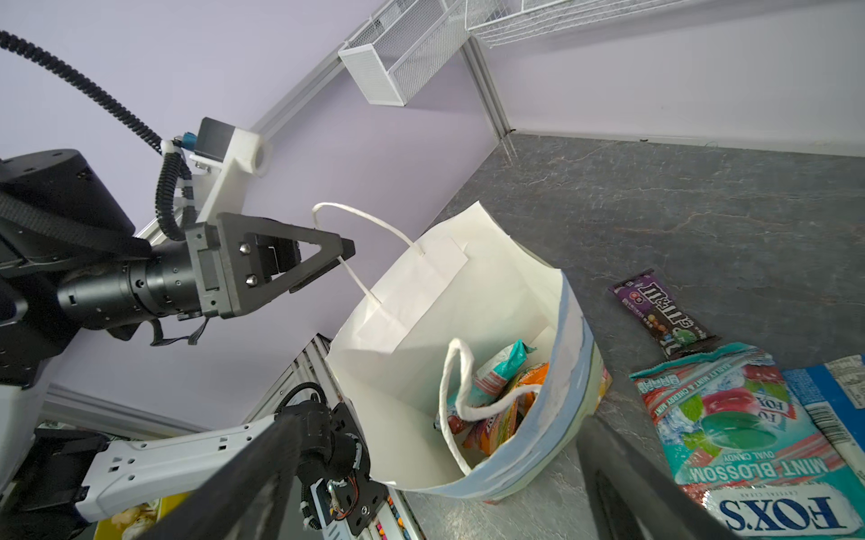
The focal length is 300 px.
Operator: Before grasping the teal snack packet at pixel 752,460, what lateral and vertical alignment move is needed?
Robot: Right 28.4 centimeters and down 18.2 centimeters
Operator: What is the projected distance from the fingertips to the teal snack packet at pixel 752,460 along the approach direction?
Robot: 10.9 centimeters
